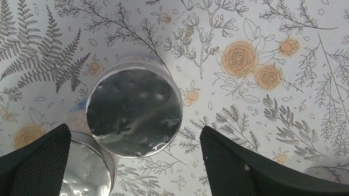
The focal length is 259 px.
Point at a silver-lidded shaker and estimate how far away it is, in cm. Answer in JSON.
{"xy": [134, 111], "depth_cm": 14.6}
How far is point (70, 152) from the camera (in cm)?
15.4
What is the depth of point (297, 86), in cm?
29.4
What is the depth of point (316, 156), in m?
0.314
